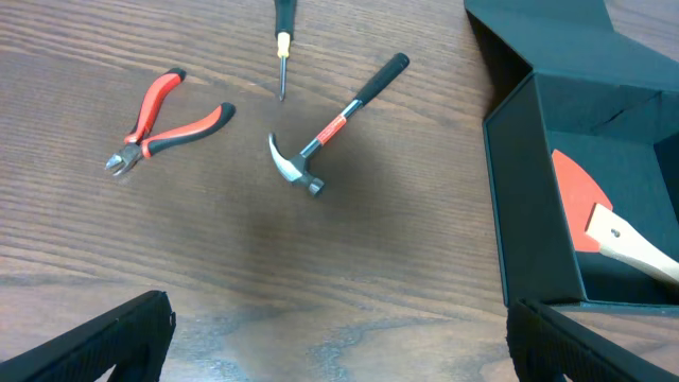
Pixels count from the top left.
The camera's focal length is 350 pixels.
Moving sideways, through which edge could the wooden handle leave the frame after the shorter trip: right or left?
right
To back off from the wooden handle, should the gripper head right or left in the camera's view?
left
